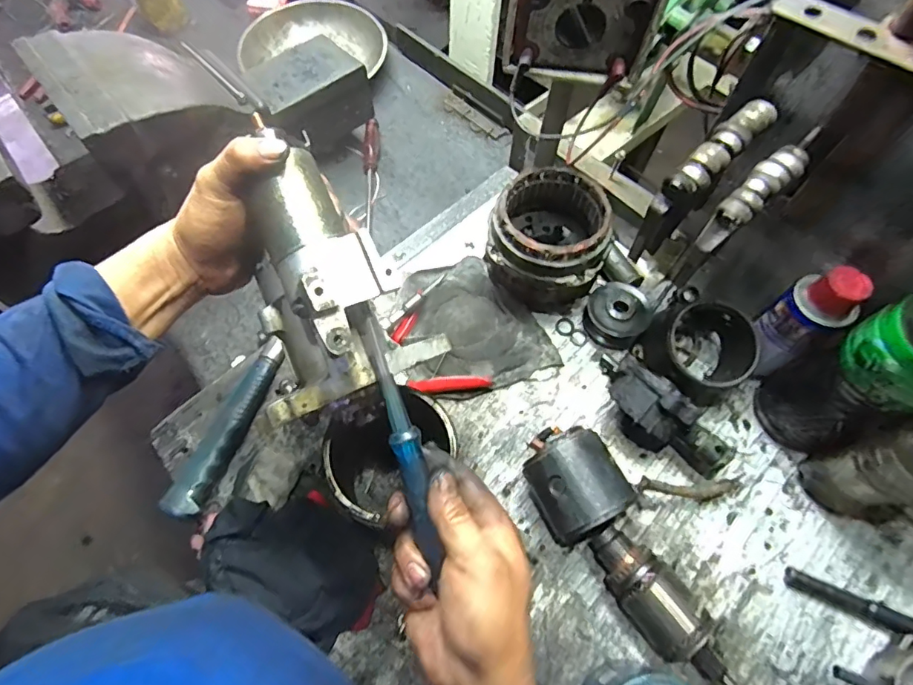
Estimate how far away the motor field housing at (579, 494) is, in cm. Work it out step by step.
Edges: (540, 434), (602, 530)
Real size ≈ 10.7 cm
Size in the image = sqrt((602 - 540)^2 + (530 - 434)^2) = 114 px
Focal length ≈ 500 px
Distance = focal length * real size / size in the image = 500 * 10.7 / 114 = 46.9 cm
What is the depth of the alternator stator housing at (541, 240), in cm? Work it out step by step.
Edges: (551, 166), (550, 312)
Real size ≈ 16.8 cm
Size in the image = sqrt((551 - 550)^2 + (312 - 166)^2) = 146 px
Distance = focal length * real size / size in the image = 500 * 16.8 / 146 = 57.5 cm
